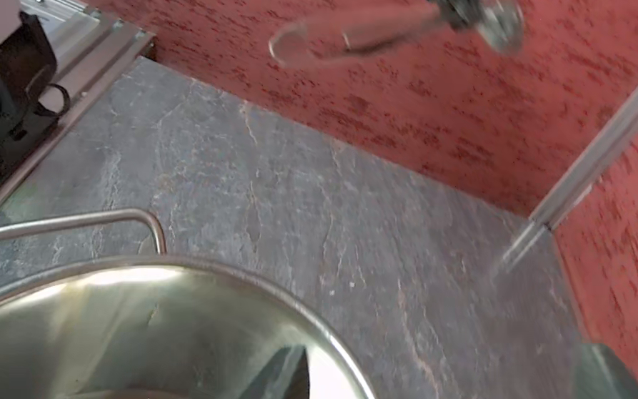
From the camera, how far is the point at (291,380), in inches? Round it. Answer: It's roughly 4 inches from the lens.
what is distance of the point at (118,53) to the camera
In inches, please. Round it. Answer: About 27 inches from the camera.
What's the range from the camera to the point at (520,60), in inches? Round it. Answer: Depth: 27 inches.
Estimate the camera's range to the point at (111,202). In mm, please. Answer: Maybe 556 millimeters.
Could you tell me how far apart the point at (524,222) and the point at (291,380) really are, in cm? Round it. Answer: Somewhere around 80 centimeters.
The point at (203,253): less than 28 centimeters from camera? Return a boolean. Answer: false
